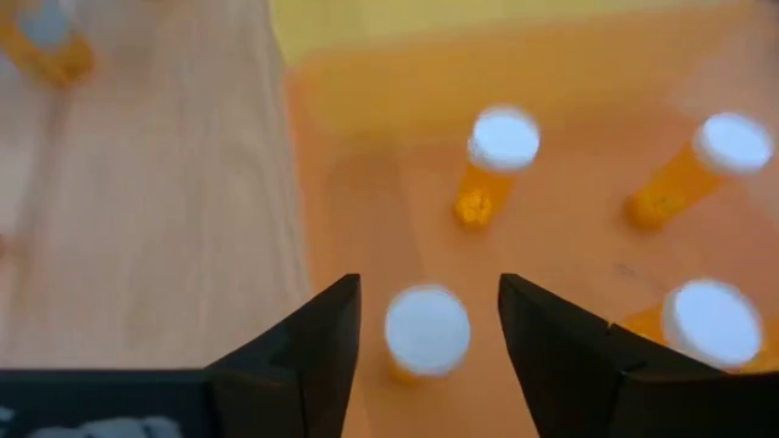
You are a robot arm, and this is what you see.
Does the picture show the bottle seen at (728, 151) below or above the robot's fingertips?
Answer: Above.
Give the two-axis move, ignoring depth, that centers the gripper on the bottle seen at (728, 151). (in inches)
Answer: Right by 4.9 inches, up by 1.1 inches.
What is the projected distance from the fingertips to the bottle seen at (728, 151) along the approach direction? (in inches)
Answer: Approximately 2.4 inches.
